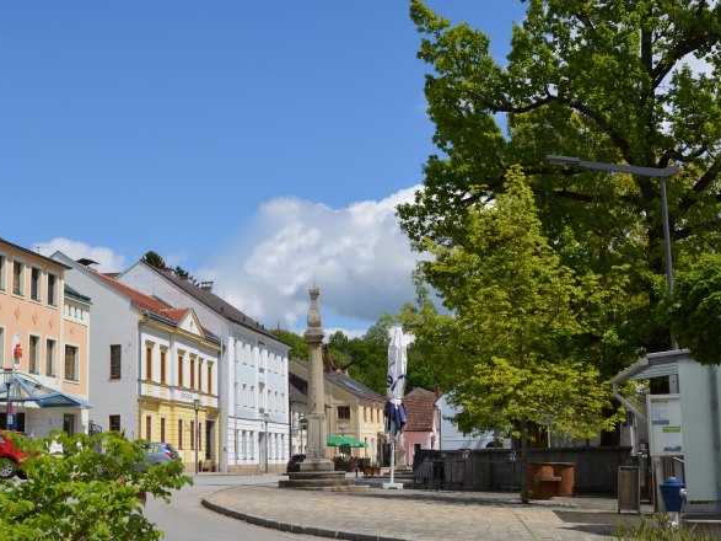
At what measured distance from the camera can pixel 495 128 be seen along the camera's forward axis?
95.5ft

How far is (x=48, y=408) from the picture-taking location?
47649 millimetres

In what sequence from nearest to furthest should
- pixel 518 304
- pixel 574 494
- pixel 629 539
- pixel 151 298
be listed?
pixel 629 539 < pixel 518 304 < pixel 574 494 < pixel 151 298

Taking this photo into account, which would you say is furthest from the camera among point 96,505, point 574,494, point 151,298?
point 151,298

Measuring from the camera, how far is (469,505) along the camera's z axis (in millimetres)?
23566

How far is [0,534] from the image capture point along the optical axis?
5.50 meters

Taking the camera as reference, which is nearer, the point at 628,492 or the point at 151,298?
the point at 628,492

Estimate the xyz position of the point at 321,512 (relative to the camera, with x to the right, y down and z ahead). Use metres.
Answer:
(-0.76, 4.66, 20.86)

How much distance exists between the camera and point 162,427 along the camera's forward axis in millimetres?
59898

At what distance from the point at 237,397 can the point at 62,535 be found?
2617 inches

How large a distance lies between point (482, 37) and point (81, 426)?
30.2 m

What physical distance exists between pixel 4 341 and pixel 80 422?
8.61 meters

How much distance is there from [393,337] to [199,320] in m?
40.3

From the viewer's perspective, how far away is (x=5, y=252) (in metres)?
44.5

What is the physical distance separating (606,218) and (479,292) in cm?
507

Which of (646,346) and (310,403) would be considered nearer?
(646,346)

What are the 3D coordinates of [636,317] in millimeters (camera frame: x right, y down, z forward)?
(6992, 1197, 27034)

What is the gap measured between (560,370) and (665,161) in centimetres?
649

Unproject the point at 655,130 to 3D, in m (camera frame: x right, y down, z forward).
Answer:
(7.40, -3.50, 26.80)

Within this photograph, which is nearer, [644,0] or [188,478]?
[188,478]

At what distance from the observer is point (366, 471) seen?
53.4m

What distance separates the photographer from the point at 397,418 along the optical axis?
3507 cm

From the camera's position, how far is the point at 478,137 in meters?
29.2
